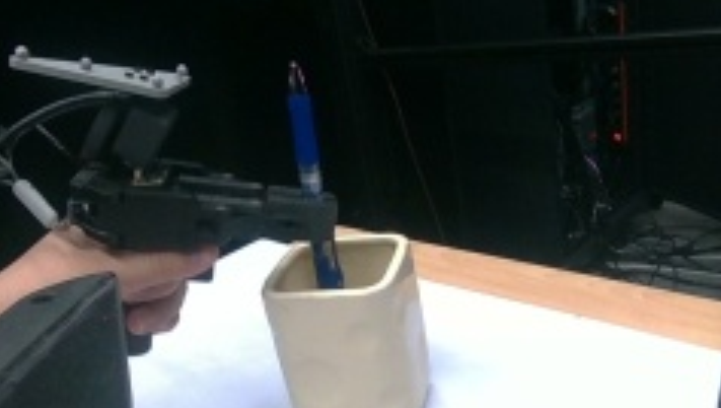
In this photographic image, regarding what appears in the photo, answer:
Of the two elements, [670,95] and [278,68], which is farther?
[670,95]

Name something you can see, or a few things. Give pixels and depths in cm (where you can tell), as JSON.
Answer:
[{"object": "cup", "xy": [348, 336], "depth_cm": 36.9}, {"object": "pen", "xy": [305, 147]}]

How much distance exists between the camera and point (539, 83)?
1.607m

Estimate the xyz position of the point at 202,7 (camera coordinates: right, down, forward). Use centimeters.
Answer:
(-33.4, -41.1, 142.5)

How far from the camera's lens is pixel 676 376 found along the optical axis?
413mm

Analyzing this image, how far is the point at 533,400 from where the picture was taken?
41.5 centimetres

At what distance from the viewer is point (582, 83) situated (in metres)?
2.075

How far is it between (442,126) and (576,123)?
20.51 inches

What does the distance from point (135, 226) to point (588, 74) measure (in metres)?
1.965

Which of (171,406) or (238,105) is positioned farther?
(238,105)

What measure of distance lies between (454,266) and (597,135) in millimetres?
1546

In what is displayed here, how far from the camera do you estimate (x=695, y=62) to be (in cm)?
179.8

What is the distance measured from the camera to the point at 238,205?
34.9 centimetres

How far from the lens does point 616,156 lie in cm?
210.4

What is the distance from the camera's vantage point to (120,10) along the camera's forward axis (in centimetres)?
129.1

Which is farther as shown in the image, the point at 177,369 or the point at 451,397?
the point at 177,369

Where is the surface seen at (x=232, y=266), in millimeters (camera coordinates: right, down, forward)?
(-140, 69, 717)

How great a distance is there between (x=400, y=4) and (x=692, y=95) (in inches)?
34.91
